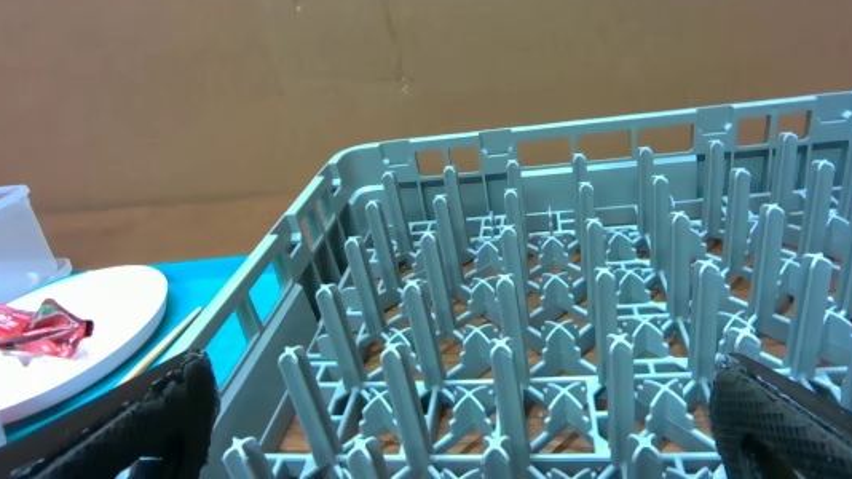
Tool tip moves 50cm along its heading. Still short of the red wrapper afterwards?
no
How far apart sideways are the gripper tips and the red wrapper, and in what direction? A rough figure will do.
31cm to the left
